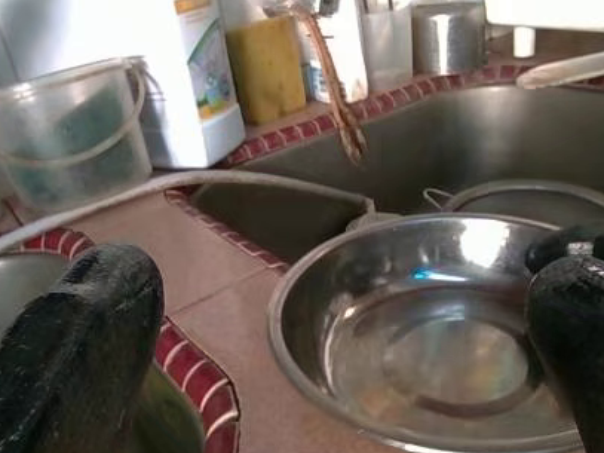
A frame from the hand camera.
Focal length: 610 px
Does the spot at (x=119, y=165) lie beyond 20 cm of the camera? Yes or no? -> Yes
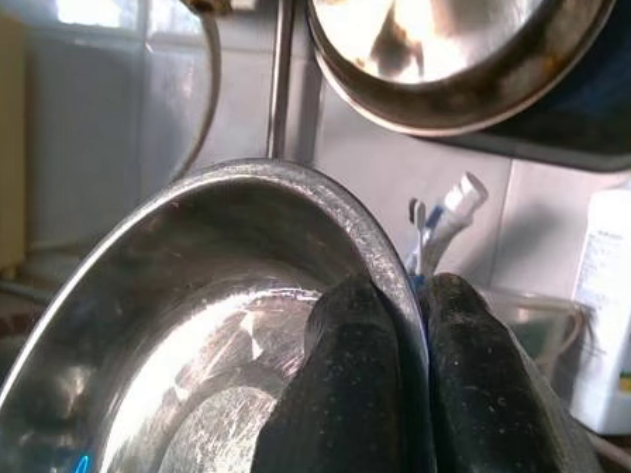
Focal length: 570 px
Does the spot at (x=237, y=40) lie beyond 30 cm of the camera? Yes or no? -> Yes
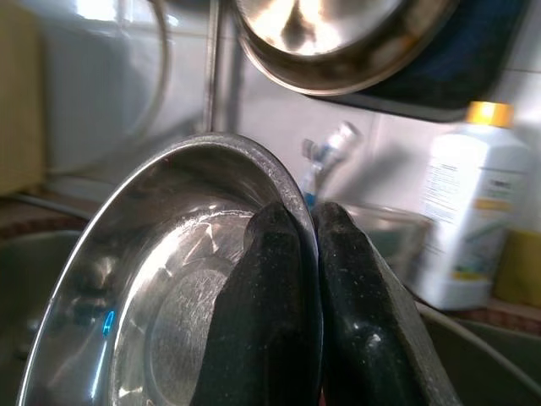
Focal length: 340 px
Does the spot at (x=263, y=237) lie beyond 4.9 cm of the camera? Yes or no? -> Yes
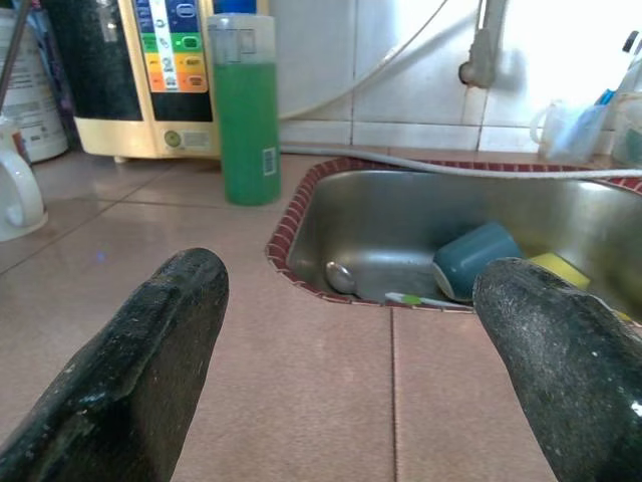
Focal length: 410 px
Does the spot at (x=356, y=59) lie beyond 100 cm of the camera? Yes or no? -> No
